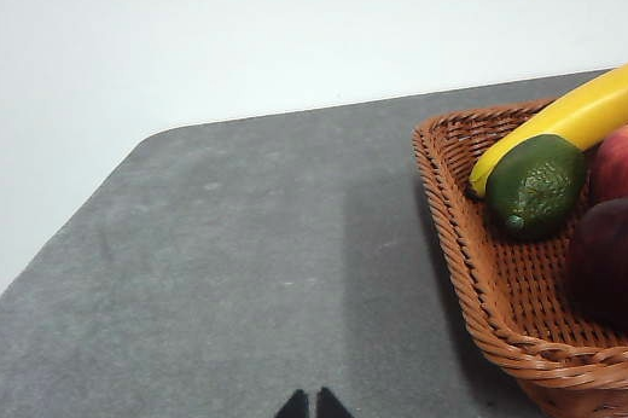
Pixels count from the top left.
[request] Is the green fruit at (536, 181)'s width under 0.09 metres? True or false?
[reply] True
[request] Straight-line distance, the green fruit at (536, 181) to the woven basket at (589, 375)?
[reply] About 16.5 centimetres
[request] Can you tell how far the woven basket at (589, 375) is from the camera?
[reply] About 19.6 centimetres
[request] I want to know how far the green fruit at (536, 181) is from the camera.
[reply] About 32.9 centimetres
